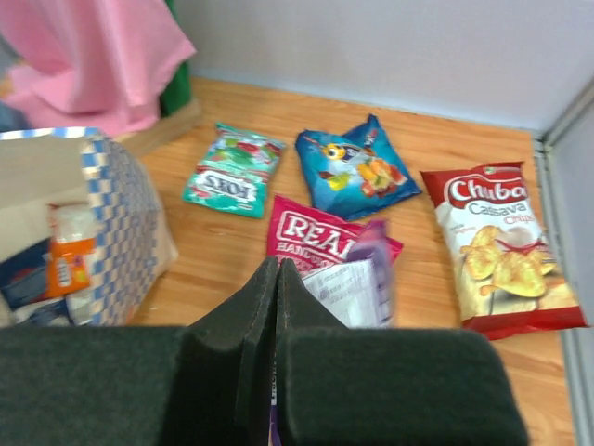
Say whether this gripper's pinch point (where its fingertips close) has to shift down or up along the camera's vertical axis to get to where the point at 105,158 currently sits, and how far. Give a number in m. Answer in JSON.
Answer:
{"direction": "up", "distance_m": 0.075}

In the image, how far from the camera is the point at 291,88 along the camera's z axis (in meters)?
0.759

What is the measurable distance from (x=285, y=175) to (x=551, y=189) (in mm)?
491

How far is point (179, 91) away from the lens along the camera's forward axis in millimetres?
608

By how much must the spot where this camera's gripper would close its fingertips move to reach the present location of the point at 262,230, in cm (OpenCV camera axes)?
(-4.6, -0.3, 44.4)

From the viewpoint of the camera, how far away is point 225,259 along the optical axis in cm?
56.7

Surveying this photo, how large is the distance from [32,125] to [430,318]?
785 millimetres

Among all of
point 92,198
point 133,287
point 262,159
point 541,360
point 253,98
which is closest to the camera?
point 92,198

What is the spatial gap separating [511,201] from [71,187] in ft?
2.144

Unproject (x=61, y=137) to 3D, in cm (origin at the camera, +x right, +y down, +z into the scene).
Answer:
(-19.1, -6.9, 29.4)

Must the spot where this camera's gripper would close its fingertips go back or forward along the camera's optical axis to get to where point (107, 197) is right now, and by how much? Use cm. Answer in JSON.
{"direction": "forward", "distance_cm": 17.1}

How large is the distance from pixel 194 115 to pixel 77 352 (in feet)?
2.332

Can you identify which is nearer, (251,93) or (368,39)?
(368,39)

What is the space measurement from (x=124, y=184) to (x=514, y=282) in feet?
1.630

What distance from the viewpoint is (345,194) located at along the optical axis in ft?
1.873

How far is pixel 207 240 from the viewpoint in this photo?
1.915 ft

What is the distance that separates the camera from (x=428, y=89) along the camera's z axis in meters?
0.699

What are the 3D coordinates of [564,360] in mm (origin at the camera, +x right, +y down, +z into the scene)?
(376, 194, 497)

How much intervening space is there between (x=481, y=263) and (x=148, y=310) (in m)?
0.477

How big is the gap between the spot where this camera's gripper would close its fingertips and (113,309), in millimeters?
266

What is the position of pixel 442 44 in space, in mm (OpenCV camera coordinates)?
(256, -305, 619)

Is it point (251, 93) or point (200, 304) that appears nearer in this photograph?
point (200, 304)

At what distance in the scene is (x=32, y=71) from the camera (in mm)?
759

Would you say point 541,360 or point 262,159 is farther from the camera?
point 262,159

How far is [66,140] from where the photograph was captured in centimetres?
30.8

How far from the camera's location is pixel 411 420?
0.029 meters

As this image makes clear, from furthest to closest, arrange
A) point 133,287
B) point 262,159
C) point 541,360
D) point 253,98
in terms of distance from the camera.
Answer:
point 253,98 > point 262,159 > point 541,360 > point 133,287
